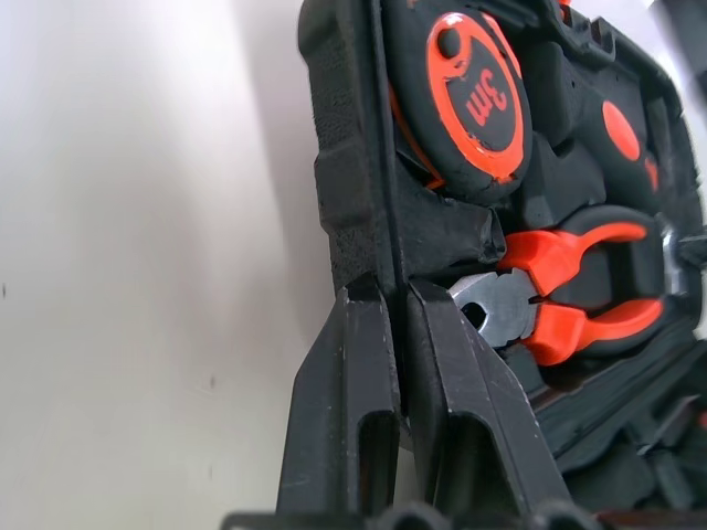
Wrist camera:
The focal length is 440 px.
Camera-to-pixel x=613, y=168 range? Answer in a sentence.
=> Pixel x=613, y=168 sits 6.7 in from the camera.
Guess how far pixel x=537, y=146 is from the lens. Answer in a sentence.
=> The camera is separated from pixel x=537, y=146 by 5.6 in.
Compare the depth of pixel x=159, y=315 and pixel x=558, y=113; which is closer to the camera? Answer in a sentence.
=> Between pixel x=159, y=315 and pixel x=558, y=113, the one more in the foreground is pixel x=159, y=315.
Could you check if pixel x=561, y=405 is closer to the camera than 2 in?
=> no
depth of pixel x=550, y=32
Answer in a sentence.
=> The range from the camera to pixel x=550, y=32 is 6.0 in.
